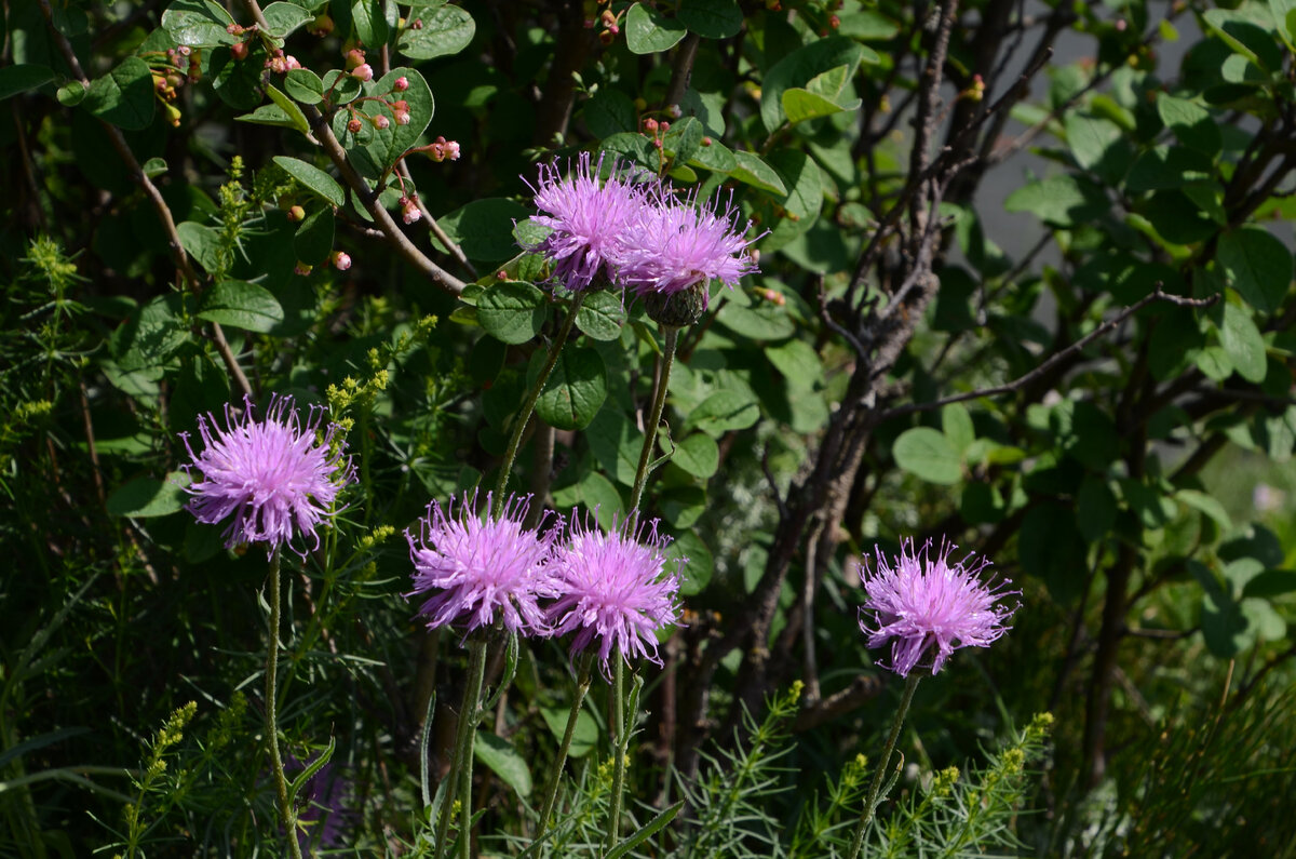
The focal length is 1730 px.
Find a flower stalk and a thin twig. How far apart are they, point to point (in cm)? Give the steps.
Flower stalk: at (566, 741), depth ≈ 50.0 cm
Thin twig: at (1051, 360), depth ≈ 67.2 cm
Offset across the image ≈ 21.5 cm
Depth offset = 67.2 - 50.0 = 17.2 cm
Distance = √(offset across the image² + depth offset²) = √(21.5² + 17.2²) = 27.5 cm
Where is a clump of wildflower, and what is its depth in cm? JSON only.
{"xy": [267, 473], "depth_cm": 45.8}
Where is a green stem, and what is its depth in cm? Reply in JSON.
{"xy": [536, 396], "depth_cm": 49.5}
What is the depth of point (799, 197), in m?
0.659
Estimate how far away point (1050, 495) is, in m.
0.870
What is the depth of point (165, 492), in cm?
60.4
